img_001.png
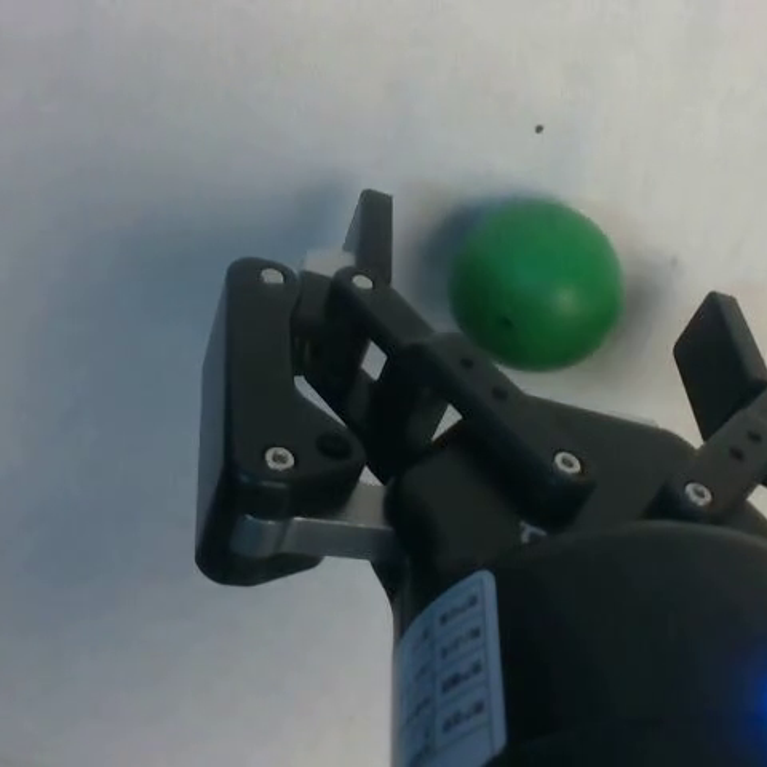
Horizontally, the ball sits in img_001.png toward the right.
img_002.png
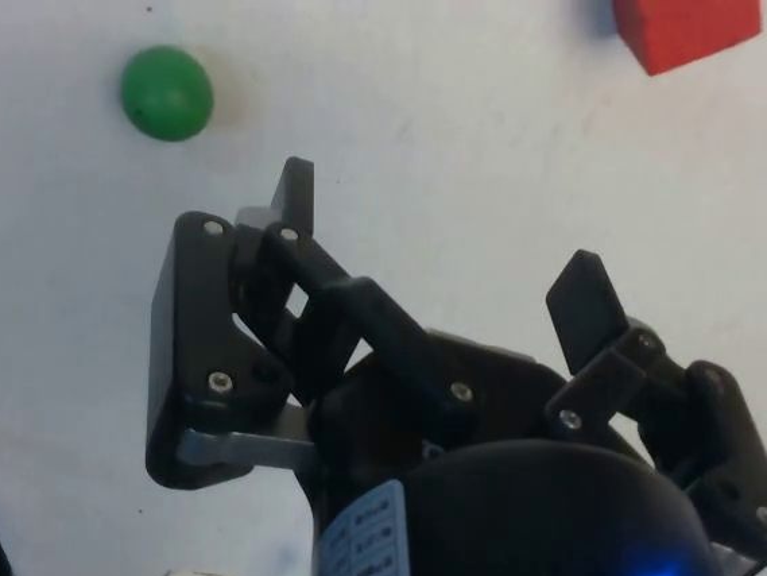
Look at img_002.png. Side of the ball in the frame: left.
